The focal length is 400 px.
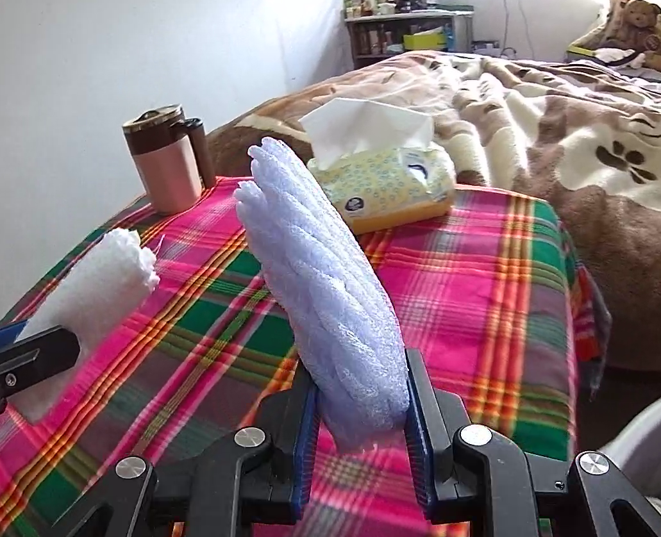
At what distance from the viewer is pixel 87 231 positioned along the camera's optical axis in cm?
121.0

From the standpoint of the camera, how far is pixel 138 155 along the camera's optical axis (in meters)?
0.45

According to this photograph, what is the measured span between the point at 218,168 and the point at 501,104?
0.59m

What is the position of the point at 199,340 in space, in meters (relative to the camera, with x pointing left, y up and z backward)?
(0.103, -0.057, -0.297)

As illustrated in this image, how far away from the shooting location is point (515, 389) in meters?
0.21

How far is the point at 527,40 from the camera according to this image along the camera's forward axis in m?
1.98

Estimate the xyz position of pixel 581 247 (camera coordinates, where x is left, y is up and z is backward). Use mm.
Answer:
(-316, 26, -428)

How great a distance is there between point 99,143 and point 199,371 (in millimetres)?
1252

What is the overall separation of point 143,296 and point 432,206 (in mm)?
276

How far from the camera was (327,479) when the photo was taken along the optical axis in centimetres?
19.1

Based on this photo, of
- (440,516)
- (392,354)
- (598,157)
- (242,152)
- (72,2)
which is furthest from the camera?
(72,2)

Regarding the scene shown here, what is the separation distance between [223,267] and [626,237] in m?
0.49

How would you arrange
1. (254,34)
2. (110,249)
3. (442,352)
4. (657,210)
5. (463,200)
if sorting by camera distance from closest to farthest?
(110,249) → (442,352) → (463,200) → (657,210) → (254,34)

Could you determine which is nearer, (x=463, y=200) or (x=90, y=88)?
(x=463, y=200)

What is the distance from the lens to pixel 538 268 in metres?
0.29

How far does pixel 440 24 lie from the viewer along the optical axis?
6.516ft

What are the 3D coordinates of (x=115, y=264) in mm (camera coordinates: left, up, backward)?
(95, 2, -156)

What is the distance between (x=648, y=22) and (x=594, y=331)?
7.537 ft

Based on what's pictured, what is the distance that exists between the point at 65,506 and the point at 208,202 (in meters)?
0.41

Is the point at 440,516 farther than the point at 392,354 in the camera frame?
No

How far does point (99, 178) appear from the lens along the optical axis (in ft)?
3.94

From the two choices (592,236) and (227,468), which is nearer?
(227,468)

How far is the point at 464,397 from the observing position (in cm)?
21.6
